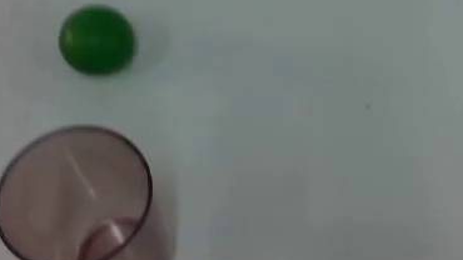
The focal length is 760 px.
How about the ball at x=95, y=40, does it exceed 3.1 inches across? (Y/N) N.
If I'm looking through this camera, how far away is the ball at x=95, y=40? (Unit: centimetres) 45.7 centimetres.
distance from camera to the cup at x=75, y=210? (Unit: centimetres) 40.8 centimetres.
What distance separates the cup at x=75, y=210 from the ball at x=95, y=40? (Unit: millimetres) 108 millimetres.
